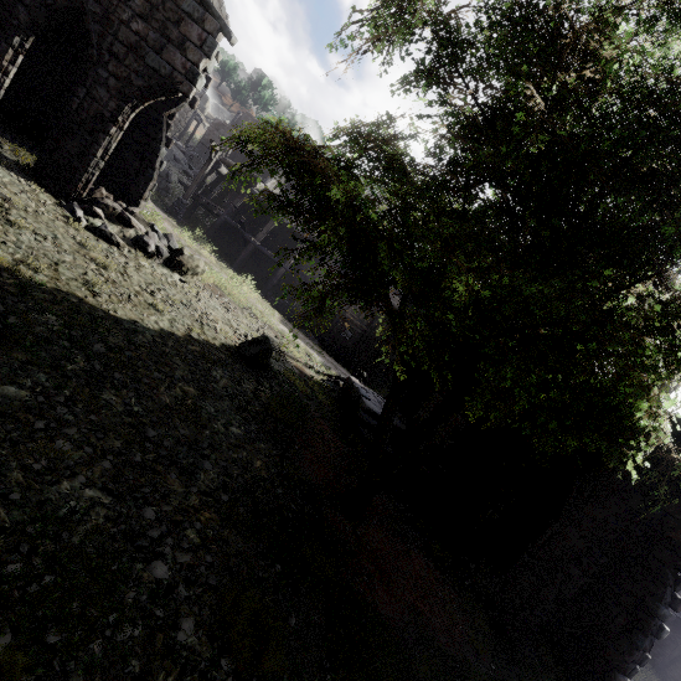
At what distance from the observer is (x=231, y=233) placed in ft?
88.6

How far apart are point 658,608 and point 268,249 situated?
24.3 metres

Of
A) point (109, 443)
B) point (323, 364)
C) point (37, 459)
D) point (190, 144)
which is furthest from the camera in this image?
point (190, 144)

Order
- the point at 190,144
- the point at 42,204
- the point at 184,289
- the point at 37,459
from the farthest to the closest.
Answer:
the point at 190,144, the point at 184,289, the point at 42,204, the point at 37,459

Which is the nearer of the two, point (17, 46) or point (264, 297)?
point (17, 46)

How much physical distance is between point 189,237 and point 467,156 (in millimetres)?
16337

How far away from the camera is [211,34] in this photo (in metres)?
11.5

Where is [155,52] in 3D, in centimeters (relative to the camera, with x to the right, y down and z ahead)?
(-505, -781, 1143)

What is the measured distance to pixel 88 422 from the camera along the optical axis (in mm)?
5766

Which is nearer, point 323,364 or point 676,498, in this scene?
point 676,498

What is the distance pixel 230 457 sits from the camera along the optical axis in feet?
24.5

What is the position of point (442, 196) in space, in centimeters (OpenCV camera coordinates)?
(194, -271, 770)

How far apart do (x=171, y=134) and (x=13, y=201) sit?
26.4m

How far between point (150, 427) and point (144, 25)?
1116 cm

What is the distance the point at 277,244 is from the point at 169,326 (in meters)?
18.2

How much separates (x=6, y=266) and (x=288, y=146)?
18.8ft

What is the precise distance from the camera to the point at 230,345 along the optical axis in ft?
40.6

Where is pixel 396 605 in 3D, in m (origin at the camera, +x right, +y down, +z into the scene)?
(1.05, 5.04, 7.21)

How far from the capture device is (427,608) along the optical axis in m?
7.92

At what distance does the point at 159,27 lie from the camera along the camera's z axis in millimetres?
11352

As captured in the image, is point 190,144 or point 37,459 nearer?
point 37,459

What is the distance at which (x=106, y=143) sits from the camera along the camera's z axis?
464 inches

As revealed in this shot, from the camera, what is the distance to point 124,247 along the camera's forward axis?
12.2m
